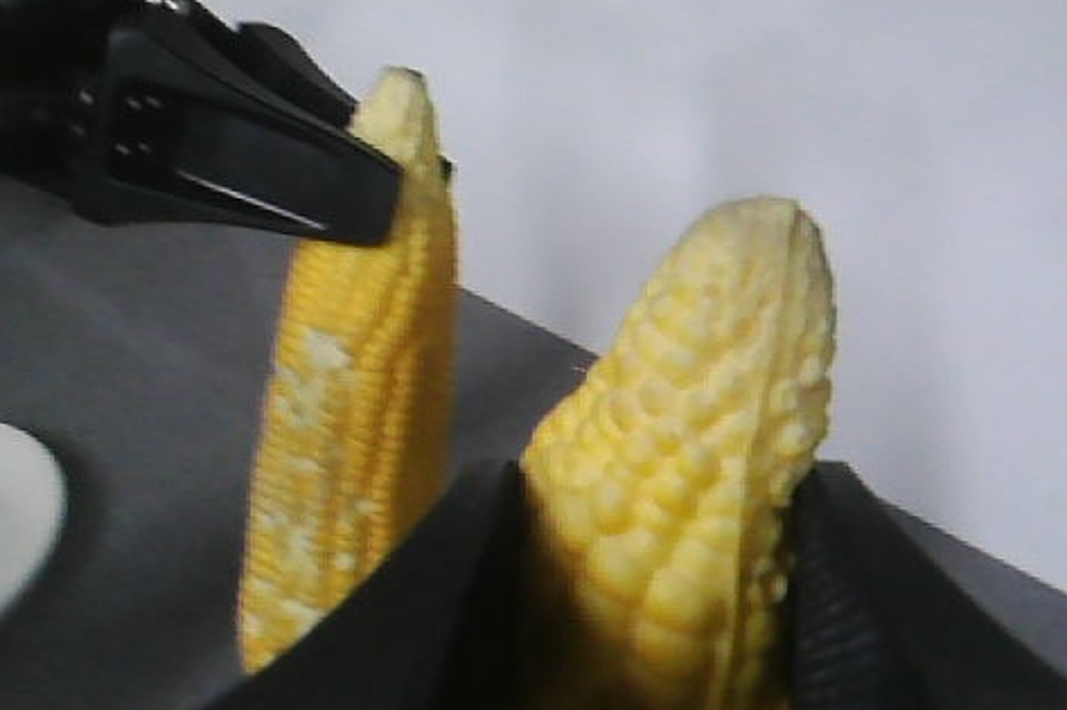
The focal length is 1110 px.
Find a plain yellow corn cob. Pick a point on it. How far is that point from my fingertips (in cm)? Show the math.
Where the fingertips would meet: at (660, 546), depth ≈ 12.0 cm
Plain yellow corn cob: at (348, 474), depth ≈ 29.9 cm
Ahead = object depth - fingertip depth = 29.9 - 12.0 = 17.9 cm
Right of the fingertips ≈ -8.3 cm
Down from the fingertips ≈ 2.5 cm
Straight-line distance = √(ahead² + right² + down²) = √(17.9² + (-8.3)² + 2.5²) = 19.9 cm
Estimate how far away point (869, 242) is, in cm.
61.9
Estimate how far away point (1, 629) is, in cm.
62.2
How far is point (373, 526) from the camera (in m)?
0.304
